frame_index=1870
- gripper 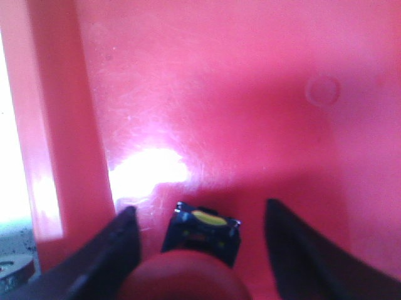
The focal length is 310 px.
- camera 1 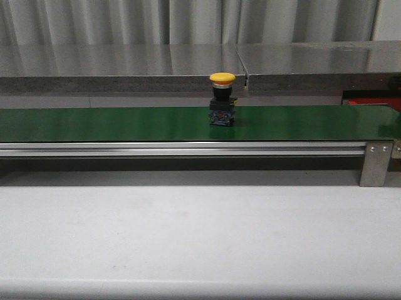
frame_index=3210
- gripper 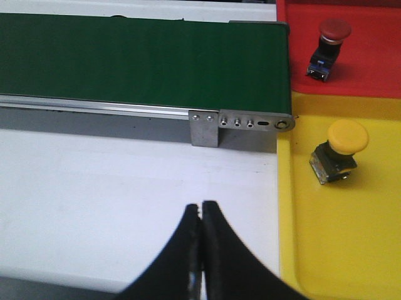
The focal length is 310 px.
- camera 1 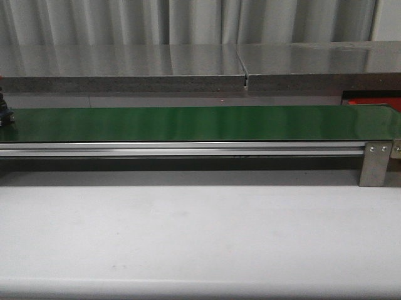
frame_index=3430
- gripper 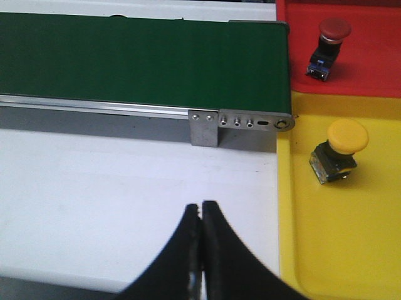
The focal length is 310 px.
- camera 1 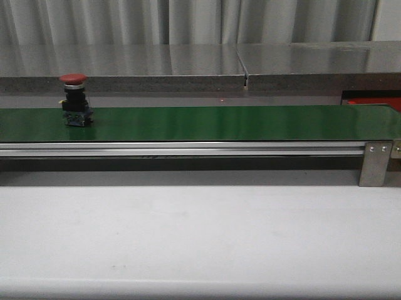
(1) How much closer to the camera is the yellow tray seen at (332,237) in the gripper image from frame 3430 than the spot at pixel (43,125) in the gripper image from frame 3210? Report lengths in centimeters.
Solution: 10.2 cm
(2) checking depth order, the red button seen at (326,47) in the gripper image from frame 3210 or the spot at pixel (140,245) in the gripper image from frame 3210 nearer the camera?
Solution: the spot at pixel (140,245) in the gripper image from frame 3210
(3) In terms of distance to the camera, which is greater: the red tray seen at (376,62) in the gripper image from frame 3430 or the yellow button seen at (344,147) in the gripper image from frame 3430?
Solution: the red tray
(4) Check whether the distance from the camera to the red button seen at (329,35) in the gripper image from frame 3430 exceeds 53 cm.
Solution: no
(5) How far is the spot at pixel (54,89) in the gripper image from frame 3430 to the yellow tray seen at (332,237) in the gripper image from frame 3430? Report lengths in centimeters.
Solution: about 34.3 cm
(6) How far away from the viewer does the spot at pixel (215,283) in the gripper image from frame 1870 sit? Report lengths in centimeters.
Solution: about 7.4 cm
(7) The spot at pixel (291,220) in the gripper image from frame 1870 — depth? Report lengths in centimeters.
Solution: about 9.7 cm
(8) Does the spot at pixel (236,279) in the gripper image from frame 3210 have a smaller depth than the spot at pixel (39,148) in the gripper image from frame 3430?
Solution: yes
